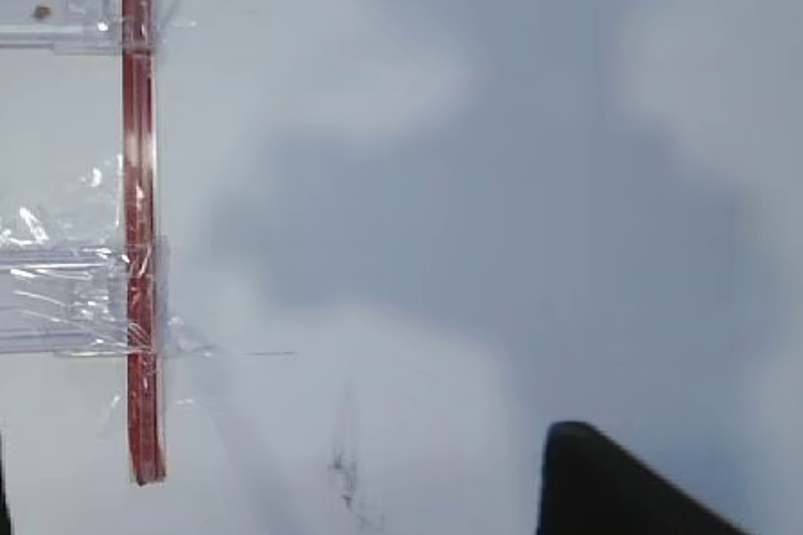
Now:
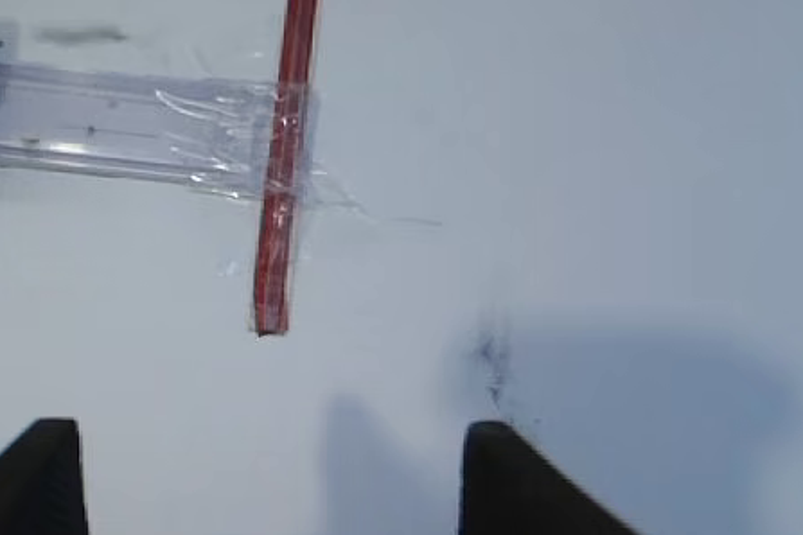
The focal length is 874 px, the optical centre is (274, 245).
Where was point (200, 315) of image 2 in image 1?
[85, 477]
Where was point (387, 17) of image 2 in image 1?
[222, 148]
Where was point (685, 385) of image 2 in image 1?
[501, 469]
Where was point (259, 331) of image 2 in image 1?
[139, 482]
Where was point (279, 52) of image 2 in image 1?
[122, 201]
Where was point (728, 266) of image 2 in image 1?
[536, 357]
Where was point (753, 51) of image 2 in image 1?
[559, 141]
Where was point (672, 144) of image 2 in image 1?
[488, 247]
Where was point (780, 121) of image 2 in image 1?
[581, 210]
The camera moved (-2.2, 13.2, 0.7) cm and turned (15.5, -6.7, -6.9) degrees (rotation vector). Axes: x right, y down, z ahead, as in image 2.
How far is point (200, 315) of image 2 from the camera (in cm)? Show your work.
Match in image 1: (85, 477)
Lens distortion: small
Without the rotation = (85, 477) rotated by (-15.5, 6.7, 6.9) degrees = (131, 726)
Disparity in y = 726 - 315 = 411 px
Pixels from centre = 726 - 245 = 481 px
Depth = (focal length × move down - pixels from centre × move ahead) / disparity = (874 × 13.2 - 481 × 0.7) / 411 = (11536.8 - 336.7) / 411 = 11200.1 / 411 = 27.3 cm
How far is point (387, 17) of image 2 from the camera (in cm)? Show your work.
Match in image 1: (222, 148)
Lens distortion: small
Without the rotation = (222, 148) rotated by (-15.5, 6.7, 6.9) degrees = (322, 386)
Disparity in y = 386 - 17 = 369 px
Pixels from centre = 386 - 245 = 141 px
Depth = (focal length × move down - pixels from centre × move ahead) / disparity = (874 × 13.2 - 141 × 0.7) / 369 = (11536.8 - 98.7) / 369 = 11438.1 / 369 = 31.0 cm
